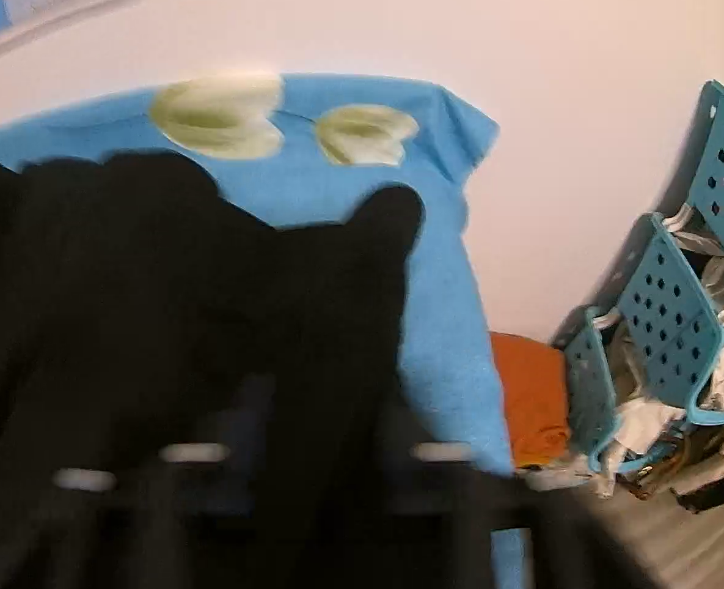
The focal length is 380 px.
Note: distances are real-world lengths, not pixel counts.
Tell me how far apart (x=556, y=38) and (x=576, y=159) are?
0.471 feet

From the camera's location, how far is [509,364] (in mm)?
623

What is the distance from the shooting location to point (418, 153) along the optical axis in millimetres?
317

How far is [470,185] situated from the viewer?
383 millimetres

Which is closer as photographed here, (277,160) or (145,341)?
(145,341)

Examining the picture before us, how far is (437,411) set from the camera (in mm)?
150

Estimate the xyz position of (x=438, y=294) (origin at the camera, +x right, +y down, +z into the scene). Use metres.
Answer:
(0.040, 0.000, 0.192)

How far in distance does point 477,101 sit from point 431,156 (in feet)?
0.237

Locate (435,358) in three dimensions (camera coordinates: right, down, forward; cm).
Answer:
(3.4, 2.9, 16.7)

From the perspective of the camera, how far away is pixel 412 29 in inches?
9.84

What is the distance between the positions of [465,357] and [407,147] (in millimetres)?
215

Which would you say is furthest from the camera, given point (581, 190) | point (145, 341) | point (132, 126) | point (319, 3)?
point (581, 190)

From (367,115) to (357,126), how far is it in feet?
0.043

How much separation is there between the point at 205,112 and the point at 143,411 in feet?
0.868

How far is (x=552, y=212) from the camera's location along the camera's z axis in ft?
1.359

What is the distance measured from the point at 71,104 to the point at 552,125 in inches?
19.07

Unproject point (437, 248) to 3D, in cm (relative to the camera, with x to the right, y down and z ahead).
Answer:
(4.4, -2.7, 21.6)

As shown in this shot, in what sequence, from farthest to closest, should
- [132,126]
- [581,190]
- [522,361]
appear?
[522,361]
[581,190]
[132,126]

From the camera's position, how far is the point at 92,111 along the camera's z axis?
0.840 feet

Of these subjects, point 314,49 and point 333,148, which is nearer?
point 314,49

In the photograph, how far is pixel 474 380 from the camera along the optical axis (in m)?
0.162

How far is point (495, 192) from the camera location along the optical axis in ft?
1.281

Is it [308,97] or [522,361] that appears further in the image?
[522,361]
